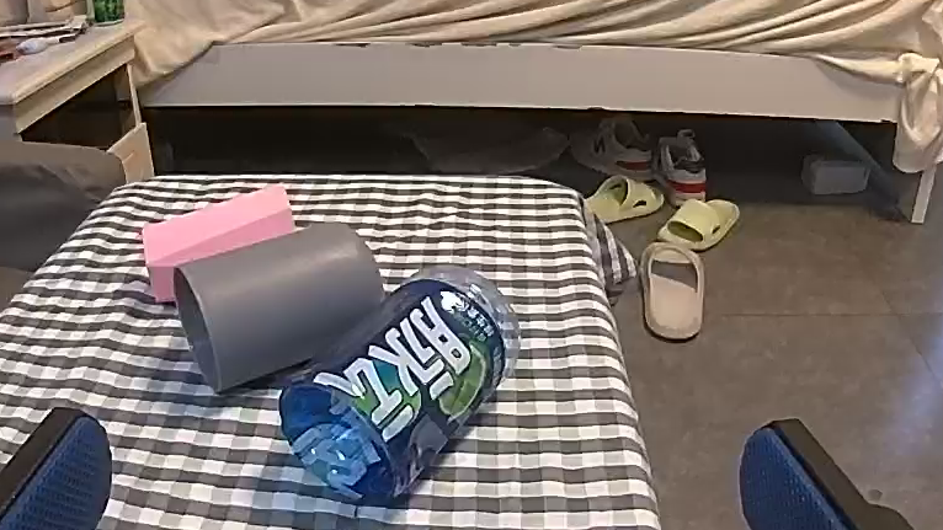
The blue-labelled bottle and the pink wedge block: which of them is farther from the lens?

The pink wedge block.

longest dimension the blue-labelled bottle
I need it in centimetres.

12.3 cm.

